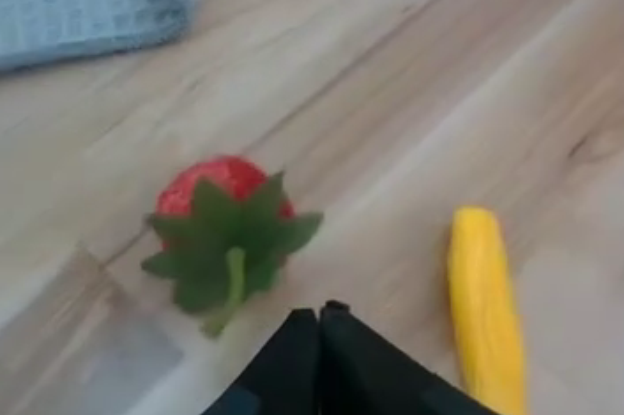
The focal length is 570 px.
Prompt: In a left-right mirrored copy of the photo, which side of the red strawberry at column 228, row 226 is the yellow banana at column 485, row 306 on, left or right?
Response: left

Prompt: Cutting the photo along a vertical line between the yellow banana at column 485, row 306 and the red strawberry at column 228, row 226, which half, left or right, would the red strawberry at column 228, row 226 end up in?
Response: left

